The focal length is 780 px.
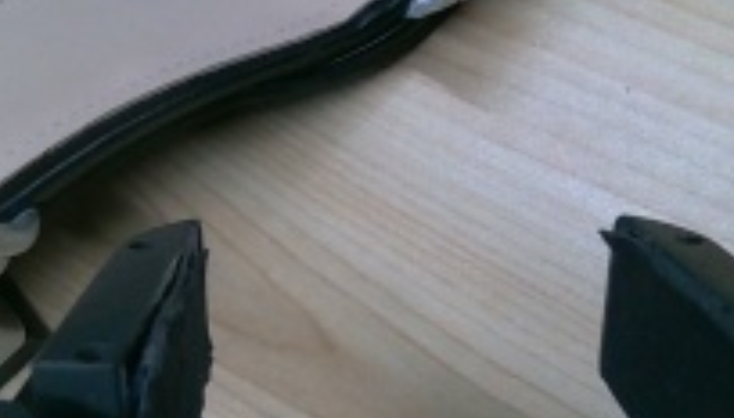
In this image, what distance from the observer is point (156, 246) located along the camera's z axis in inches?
3.67

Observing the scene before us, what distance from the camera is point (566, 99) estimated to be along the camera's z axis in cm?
16.3

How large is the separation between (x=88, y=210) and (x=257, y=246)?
40 mm

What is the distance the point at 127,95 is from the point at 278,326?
0.053m

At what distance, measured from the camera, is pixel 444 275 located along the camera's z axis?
154 mm

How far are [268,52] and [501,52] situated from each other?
0.169ft

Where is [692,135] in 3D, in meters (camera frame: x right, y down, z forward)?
(0.064, -0.015, 0.156)

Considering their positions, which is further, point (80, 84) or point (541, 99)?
point (541, 99)

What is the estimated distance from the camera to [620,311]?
0.096m

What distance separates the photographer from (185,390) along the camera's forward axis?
0.274 feet

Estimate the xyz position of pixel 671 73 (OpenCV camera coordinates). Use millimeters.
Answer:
(62, -28, 162)

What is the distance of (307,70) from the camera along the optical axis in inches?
6.10

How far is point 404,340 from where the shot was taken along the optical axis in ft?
0.492

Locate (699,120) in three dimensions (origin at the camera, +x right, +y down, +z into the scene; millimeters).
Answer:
(66, -18, 157)

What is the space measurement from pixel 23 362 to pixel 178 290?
91mm

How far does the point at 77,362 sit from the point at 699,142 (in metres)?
0.129

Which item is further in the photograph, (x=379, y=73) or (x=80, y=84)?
(x=379, y=73)

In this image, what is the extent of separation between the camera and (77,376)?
0.067 metres

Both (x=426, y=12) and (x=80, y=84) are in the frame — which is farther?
(x=426, y=12)

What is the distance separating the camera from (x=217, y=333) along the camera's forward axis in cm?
15.5
